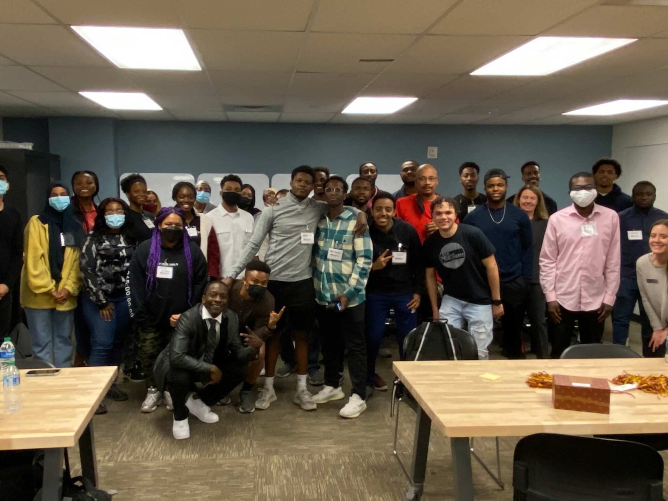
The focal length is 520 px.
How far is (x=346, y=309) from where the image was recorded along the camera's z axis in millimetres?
3577

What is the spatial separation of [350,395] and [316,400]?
36cm

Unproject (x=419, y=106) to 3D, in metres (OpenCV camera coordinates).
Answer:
(0.98, -1.66, 6.07)

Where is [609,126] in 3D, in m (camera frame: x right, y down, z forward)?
(4.19, -1.89, 8.10)

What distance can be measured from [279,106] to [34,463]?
4852 mm

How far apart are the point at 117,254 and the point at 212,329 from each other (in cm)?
94

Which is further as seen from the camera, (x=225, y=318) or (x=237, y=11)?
(x=225, y=318)

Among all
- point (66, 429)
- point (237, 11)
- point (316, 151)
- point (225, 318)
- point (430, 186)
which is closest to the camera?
point (66, 429)

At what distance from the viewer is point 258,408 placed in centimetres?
374

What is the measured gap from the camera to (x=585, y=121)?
7547 mm

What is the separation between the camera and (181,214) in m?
3.90

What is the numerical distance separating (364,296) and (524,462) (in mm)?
1919

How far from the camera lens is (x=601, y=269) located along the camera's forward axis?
3.58 meters

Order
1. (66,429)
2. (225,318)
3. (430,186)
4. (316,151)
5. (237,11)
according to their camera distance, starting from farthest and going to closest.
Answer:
(316,151)
(430,186)
(225,318)
(237,11)
(66,429)

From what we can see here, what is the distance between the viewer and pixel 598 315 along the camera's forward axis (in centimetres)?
361

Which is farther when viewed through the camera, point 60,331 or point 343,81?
point 343,81

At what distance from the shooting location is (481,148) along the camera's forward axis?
791 cm

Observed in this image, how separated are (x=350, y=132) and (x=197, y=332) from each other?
509cm

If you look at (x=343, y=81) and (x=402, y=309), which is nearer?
(x=402, y=309)

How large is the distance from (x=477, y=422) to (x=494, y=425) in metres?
0.06

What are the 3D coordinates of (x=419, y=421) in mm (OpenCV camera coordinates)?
(394, 794, 2438)

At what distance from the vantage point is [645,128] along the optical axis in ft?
24.6

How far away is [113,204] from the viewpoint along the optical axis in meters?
3.59
